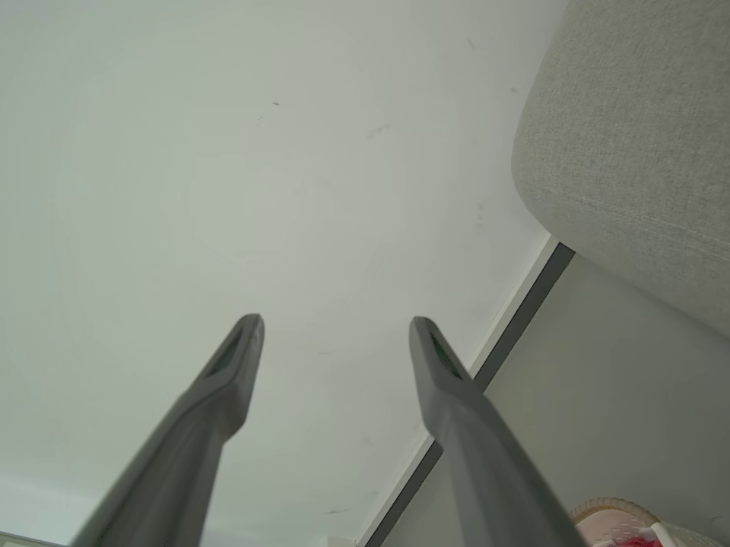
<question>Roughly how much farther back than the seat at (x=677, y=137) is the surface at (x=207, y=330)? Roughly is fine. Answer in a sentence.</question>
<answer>The camera's distance to the surface at (x=207, y=330) is greater than its distance to the seat at (x=677, y=137) by 19 in.</answer>
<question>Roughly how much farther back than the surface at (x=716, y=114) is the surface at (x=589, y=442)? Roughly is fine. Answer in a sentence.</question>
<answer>The camera's distance to the surface at (x=589, y=442) is greater than its distance to the surface at (x=716, y=114) by 15 in.</answer>
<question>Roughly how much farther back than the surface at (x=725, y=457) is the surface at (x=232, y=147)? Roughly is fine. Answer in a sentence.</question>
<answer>The camera's distance to the surface at (x=232, y=147) is greater than its distance to the surface at (x=725, y=457) by 7 in.</answer>
